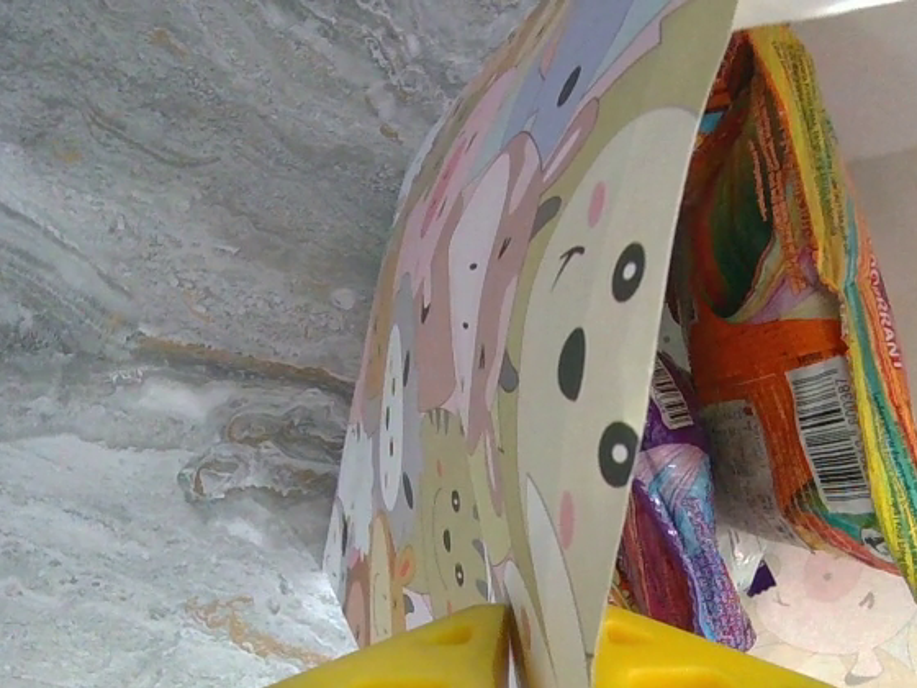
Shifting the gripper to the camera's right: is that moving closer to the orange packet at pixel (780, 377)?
yes
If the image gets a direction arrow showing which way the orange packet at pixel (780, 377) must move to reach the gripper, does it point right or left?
left
